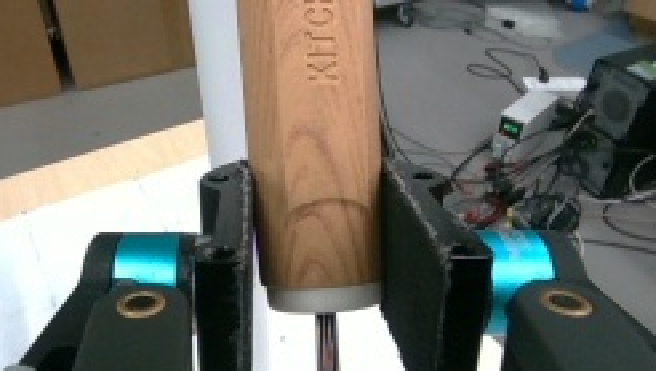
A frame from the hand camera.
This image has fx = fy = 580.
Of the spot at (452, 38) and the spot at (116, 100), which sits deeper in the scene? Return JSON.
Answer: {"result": "spot at (452, 38)"}
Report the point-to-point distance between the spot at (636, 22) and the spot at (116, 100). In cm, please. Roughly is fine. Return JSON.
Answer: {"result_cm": 203}
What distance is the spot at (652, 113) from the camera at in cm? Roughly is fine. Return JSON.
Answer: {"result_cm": 149}
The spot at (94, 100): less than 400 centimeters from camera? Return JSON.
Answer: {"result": true}
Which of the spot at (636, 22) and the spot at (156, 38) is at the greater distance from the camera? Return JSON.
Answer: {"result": "spot at (636, 22)"}
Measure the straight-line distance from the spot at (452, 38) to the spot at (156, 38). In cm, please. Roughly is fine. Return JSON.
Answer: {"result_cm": 117}
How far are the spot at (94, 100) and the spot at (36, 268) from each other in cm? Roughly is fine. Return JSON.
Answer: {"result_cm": 156}
